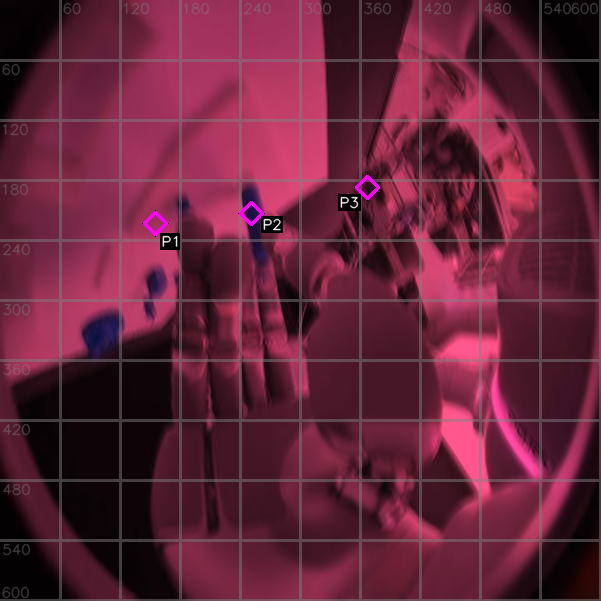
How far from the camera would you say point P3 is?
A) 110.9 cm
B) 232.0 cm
A
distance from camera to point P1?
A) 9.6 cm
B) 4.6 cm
A
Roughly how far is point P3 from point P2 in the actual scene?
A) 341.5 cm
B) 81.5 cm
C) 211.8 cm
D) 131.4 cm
D
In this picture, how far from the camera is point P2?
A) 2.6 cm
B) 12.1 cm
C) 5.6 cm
B
